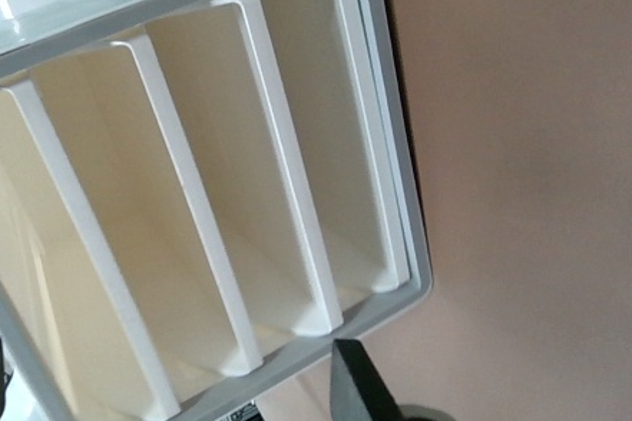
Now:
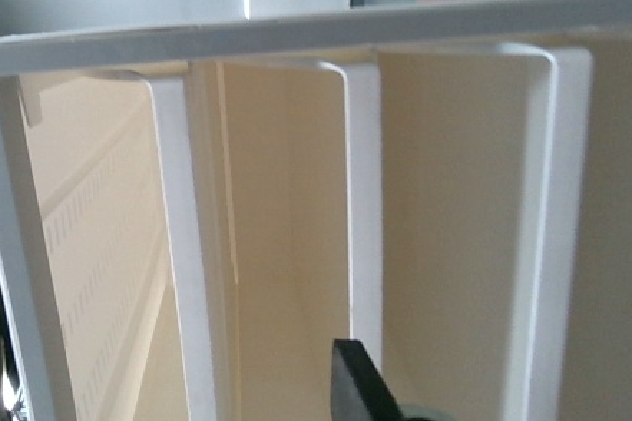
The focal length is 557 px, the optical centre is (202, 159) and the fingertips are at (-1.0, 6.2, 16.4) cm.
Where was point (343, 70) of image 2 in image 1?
[127, 43]
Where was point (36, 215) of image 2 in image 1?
out of view
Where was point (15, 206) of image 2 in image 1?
out of view
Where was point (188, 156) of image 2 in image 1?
[55, 134]
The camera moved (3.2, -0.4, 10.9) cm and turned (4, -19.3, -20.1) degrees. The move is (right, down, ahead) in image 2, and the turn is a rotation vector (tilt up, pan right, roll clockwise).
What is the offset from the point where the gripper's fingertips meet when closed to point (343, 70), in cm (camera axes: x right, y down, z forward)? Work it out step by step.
In image 1: (127, 43)
Lens distortion: small
Without the rotation = (127, 43) rotated by (-4, 19.3, 20.1) degrees = (351, 95)
Shift in y = 95 - 70 = 25 px
Pixels from centre = 95 - 159 = -64 px
Depth = (focal length * move down - pixels from centre * move ahead) / shift = (557 * (-0.4) - (-64) * 10.9) / 25 = (-222.8 - (-697.6)) / 25 = 474.8 / 25 = 19.0 cm
Right of the camera = (x - centre x) * depth / focal length = (343 - 202) * 19.0 / 557 = 4.8 cm
Down from the camera = (y - centre y) * depth / focal length = (70 - 159) * 19.0 / 557 = -3.0 cm
From the fingertips = (right, down, depth) - fingertips = (4.8, -3.0, 19.0) - (-1.0, 6.2, 16.4) = (5.8, -9.2, 2.6) cm
Between the fingers? no
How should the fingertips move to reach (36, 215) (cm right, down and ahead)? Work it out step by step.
In image 1: out of view, so can't triangulate
Depth by eye ~ 21.9 cm
Right of the camera = (x - centre x) * depth / focal length = (36 - 202) * 21.9 / 557 = -6.5 cm
Down from the camera = (y - centre y) * depth / focal length = (215 - 159) * 21.9 / 557 = 2.2 cm
From the fingertips = (right, down, depth) - fingertips = (-6.5, 2.2, 21.9) - (-1.0, 6.2, 16.4) = (-5.5, -4.0, 5.5) cm
Between the fingers? no
